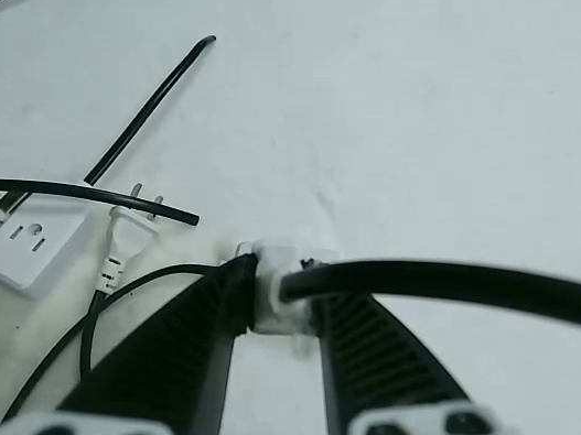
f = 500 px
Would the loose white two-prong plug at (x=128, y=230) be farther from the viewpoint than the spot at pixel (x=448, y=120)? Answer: No
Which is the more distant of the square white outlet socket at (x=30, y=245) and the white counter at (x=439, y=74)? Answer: Comparing the white counter at (x=439, y=74) and the square white outlet socket at (x=30, y=245), the more distant object is the white counter.
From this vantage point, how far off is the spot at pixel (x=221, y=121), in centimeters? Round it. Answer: The spot at pixel (x=221, y=121) lies at roughly 27 centimeters from the camera.
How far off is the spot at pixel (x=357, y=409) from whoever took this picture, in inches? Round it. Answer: From the lens, the spot at pixel (x=357, y=409) is about 3 inches away.
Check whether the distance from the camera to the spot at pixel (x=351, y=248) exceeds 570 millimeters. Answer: No
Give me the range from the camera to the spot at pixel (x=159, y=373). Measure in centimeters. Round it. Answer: The spot at pixel (x=159, y=373) lies at roughly 9 centimeters from the camera.
